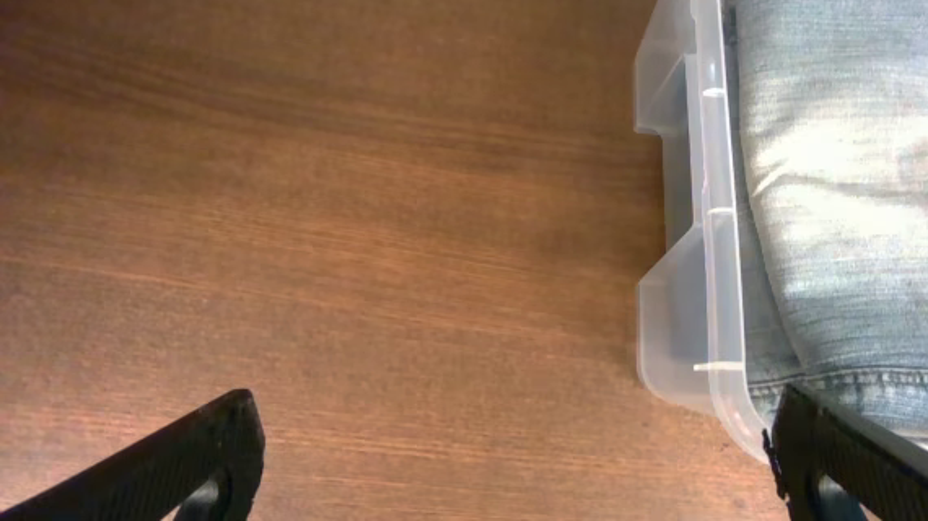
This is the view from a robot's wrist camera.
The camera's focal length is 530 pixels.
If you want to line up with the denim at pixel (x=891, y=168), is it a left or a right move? right
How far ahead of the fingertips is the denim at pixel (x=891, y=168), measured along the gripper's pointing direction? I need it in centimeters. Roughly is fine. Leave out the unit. 16
